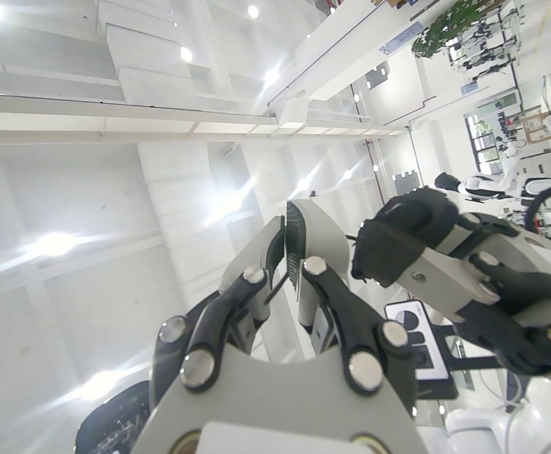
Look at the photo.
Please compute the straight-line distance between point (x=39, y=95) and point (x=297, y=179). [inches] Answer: 254.3 in
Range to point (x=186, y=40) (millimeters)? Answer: 6058 mm
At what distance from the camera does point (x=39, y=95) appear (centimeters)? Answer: 446.2 cm
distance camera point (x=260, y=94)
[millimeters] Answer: 6874 mm
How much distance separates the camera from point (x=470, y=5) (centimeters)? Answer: 358.5 cm
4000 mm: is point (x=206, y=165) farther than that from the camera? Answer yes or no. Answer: yes
